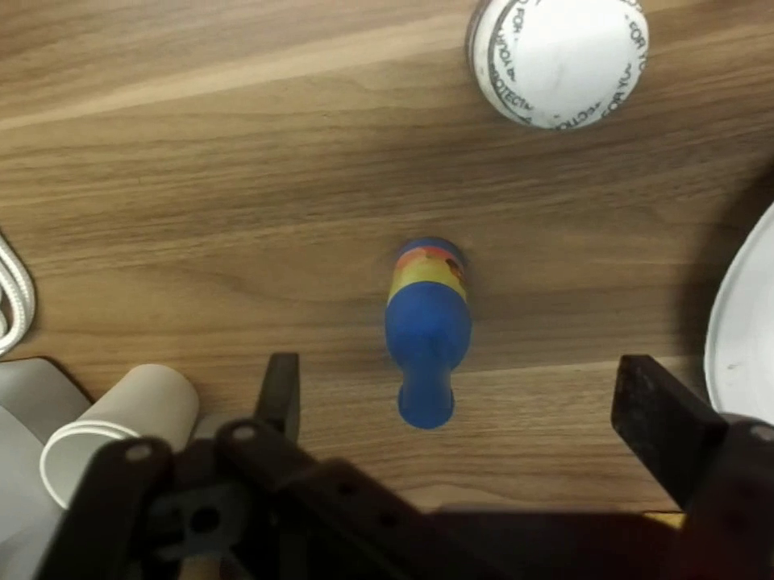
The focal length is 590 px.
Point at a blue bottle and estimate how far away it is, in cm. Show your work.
Position in the image: (428, 322)
Opposite edges: (384, 337), (470, 329)
Size in pixels = √((470 - 384)² + (337 - 329)²) = 86 px
True size ≈ 3.1 cm
Depth = focal length · true size / size in pixels = 590 · 3.1 / 86 = 21.3 cm
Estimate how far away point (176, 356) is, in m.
0.317
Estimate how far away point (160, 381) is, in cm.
30.9
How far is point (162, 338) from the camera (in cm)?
31.4
